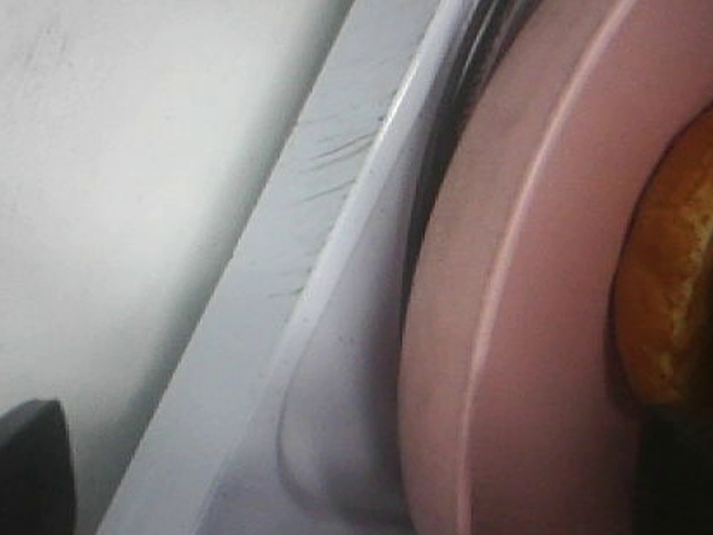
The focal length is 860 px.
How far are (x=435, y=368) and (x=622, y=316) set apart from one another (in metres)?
0.093

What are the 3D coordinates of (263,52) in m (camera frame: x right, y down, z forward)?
(-0.022, -0.051, 0.204)

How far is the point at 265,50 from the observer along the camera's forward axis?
0.669ft

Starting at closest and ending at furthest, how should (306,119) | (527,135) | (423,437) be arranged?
(527,135), (423,437), (306,119)

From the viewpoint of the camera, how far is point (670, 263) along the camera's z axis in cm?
22.5

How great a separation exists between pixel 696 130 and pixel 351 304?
0.370 feet

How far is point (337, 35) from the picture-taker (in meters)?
0.216

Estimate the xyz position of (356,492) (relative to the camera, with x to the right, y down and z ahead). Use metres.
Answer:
(0.000, 0.055, 0.214)

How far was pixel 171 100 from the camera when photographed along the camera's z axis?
0.632 feet

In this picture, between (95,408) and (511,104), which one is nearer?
(511,104)

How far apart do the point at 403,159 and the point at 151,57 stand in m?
0.059

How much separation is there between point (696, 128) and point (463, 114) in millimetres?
88

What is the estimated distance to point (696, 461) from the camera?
0.104 meters

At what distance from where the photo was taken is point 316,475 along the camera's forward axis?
202mm

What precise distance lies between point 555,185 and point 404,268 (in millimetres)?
46

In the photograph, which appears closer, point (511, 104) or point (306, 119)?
point (511, 104)

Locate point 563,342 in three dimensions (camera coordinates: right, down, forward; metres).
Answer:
(0.056, 0.020, 0.235)

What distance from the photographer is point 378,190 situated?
0.180 m

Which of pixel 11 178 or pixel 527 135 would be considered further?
pixel 11 178

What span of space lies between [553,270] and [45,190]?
0.124m

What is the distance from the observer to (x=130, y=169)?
7.55 inches

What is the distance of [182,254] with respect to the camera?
0.680 feet

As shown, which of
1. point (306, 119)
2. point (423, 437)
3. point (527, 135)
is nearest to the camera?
point (527, 135)
